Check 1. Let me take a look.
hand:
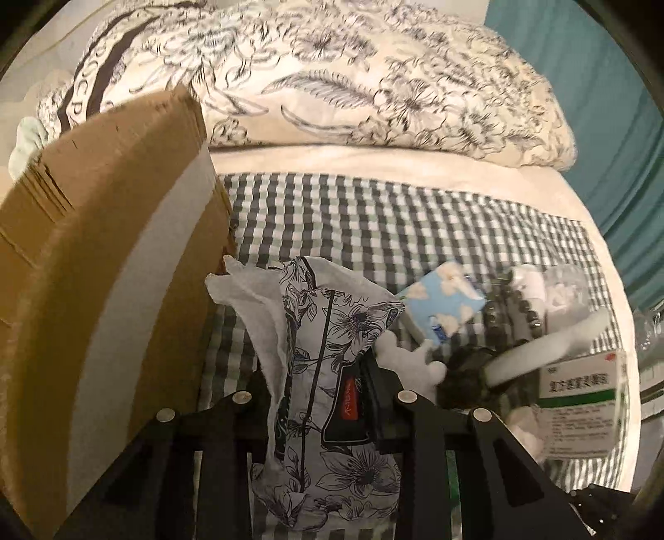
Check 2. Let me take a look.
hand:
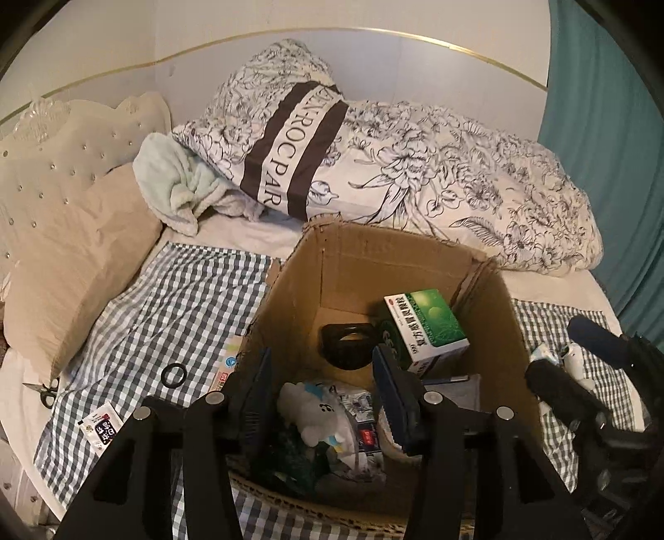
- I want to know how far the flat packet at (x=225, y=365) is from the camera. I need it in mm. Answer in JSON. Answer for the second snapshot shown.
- {"value_mm": 304}
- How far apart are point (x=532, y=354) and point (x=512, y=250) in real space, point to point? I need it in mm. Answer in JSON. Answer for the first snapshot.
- {"value_mm": 141}
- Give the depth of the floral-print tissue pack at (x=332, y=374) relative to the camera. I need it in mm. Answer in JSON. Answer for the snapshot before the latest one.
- {"value_mm": 98}
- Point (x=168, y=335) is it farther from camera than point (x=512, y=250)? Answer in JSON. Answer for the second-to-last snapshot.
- {"value": false}
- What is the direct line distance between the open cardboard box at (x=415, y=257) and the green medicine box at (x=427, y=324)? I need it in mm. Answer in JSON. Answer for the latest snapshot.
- {"value_mm": 79}
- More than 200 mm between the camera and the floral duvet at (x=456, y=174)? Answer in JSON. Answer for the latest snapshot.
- {"value": true}
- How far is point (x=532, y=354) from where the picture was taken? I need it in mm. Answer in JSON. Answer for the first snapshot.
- {"value_mm": 134}
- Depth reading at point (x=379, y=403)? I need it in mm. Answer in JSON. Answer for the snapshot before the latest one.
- {"value_mm": 78}
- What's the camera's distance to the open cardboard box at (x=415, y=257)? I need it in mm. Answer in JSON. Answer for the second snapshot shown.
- {"value_mm": 286}
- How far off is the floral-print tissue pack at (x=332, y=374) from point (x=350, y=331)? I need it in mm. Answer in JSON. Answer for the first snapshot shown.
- {"value_mm": 21}
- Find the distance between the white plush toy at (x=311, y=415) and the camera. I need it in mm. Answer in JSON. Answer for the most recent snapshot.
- {"value_mm": 208}
